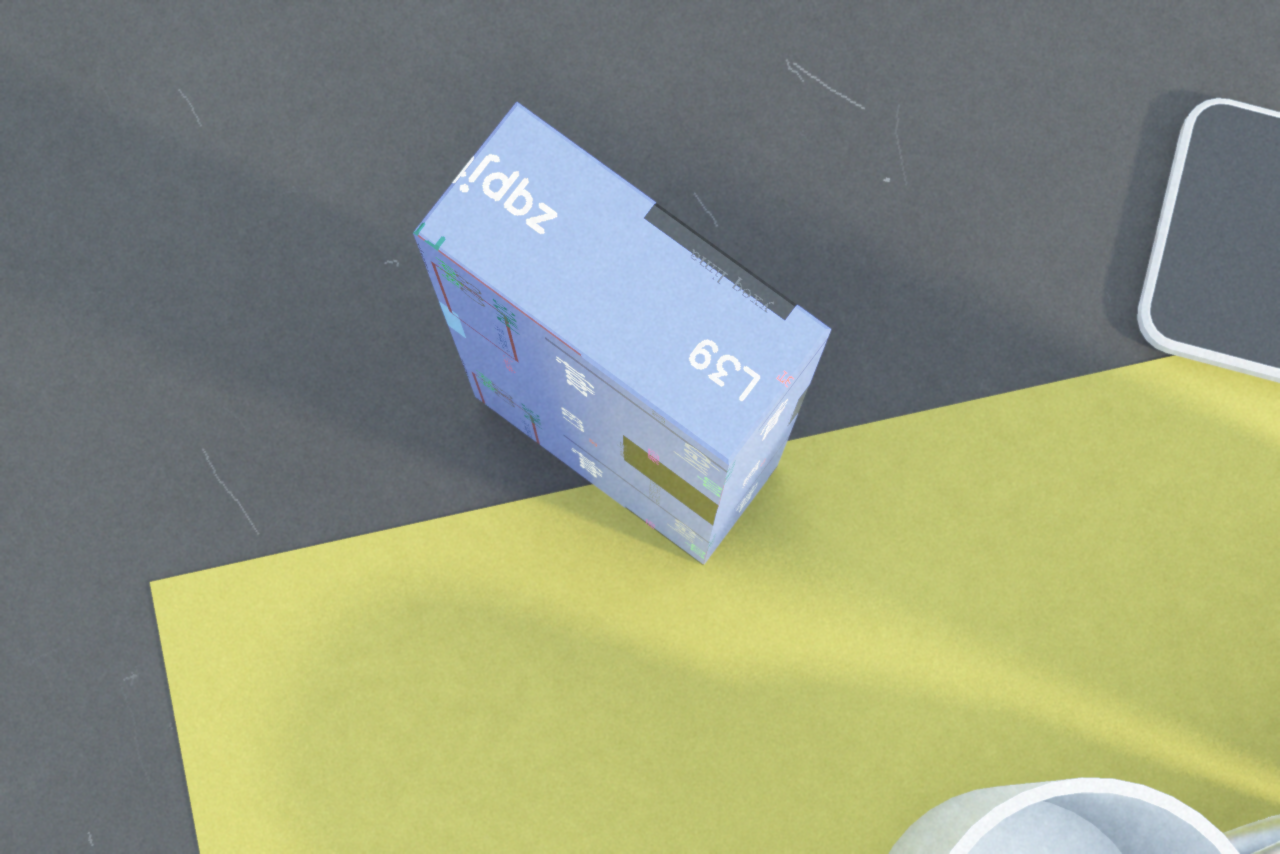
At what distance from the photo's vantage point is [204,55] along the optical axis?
63.5 cm

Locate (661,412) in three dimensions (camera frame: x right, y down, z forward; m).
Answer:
(0.004, -0.003, 0.437)

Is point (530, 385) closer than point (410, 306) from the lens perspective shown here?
Yes

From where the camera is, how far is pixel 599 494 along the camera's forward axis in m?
0.611

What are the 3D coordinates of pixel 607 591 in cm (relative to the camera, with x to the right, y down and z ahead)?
(-0.9, 4.5, 60.7)

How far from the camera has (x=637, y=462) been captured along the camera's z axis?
517 millimetres

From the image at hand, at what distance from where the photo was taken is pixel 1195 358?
0.615 m

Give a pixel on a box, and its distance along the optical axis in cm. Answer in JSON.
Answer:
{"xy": [617, 332], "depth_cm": 44.0}

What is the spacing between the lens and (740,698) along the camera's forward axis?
0.601 meters

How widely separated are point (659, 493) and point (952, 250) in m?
0.137

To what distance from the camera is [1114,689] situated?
60.2 cm

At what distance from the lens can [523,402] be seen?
55.9 cm

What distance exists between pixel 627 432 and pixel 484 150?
7.6cm

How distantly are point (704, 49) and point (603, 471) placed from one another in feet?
0.455

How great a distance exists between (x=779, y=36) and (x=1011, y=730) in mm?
208

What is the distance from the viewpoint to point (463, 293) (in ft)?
1.539
